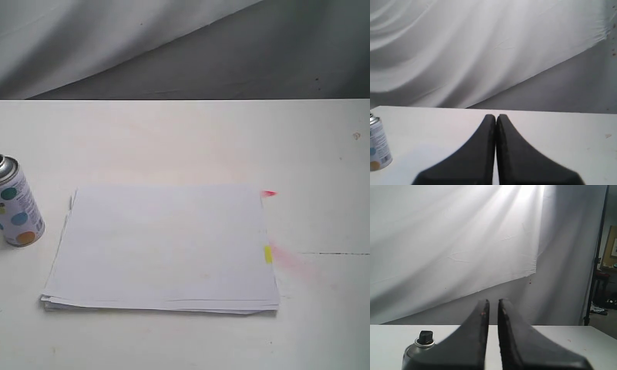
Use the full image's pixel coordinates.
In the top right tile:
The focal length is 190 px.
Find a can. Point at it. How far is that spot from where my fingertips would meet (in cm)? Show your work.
Where the fingertips would meet: at (495, 137), depth ~ 12.0 cm
Can: at (378, 144), depth ~ 50.7 cm
Forward = object depth - fingertip depth = 50.7 - 12.0 = 38.7 cm
Right of the fingertips ~ -30.6 cm
Down from the fingertips ~ 12.6 cm
Straight-line distance = sqrt(forward**2 + right**2 + down**2) = sqrt(38.7**2 + (-30.6)**2 + 12.6**2) = 50.9 cm
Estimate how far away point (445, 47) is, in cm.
104.4
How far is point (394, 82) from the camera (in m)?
1.25
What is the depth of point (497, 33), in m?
0.94
